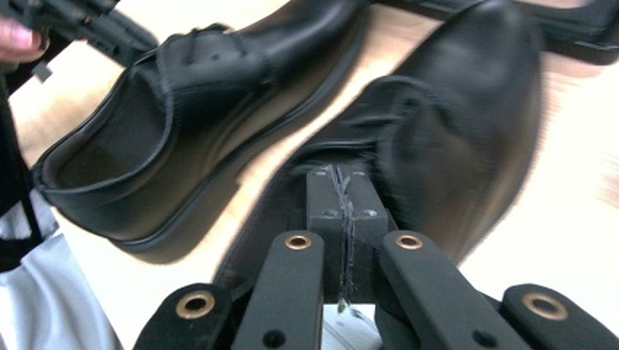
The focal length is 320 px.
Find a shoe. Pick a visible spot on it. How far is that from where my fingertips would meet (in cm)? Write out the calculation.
Where the fingertips would meet: pixel (333, 193), depth ≈ 11.2 cm
Shoe: pixel (218, 94), depth ≈ 19.2 cm
Forward = object depth - fingertip depth = 19.2 - 11.2 = 8.0 cm
Right of the fingertips ≈ -6.4 cm
Down from the fingertips ≈ -5.5 cm
Total distance = sqrt(forward^2 + right^2 + down^2) = sqrt(8.0^2 + (-6.4)^2 + (-5.5)^2) = 11.6 cm
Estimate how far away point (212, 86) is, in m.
0.190
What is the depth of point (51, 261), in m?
0.284
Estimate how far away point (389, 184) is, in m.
0.099
